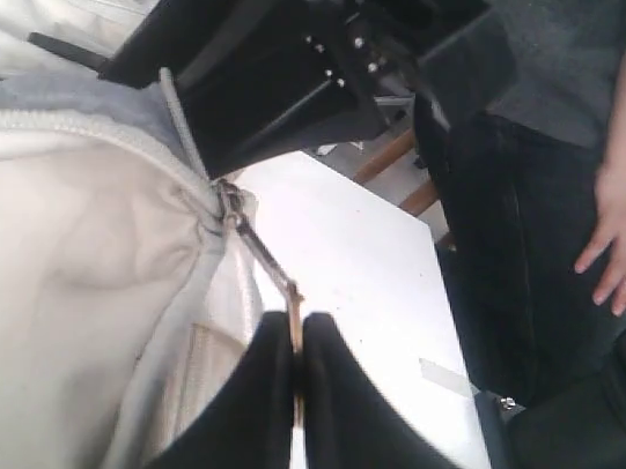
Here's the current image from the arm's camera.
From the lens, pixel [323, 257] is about 496 mm away.
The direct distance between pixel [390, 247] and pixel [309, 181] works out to 104 mm.
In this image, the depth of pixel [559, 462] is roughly 429 mm.
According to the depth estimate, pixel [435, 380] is 475 mm from the camera.
